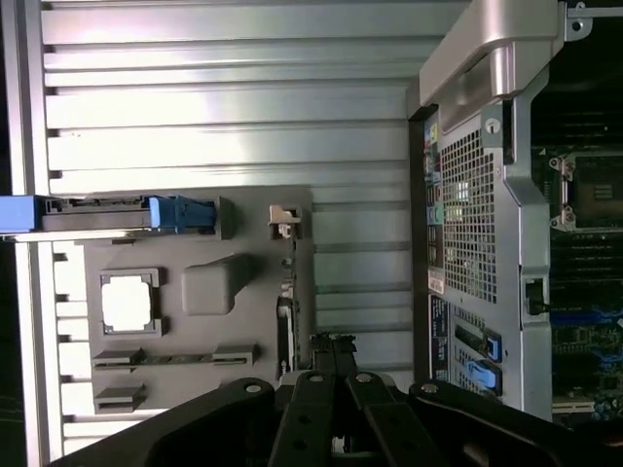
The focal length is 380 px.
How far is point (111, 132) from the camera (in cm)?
36.9
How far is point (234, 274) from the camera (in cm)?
25.0
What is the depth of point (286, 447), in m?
0.073
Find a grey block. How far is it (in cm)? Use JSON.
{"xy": [212, 284], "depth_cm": 22.5}
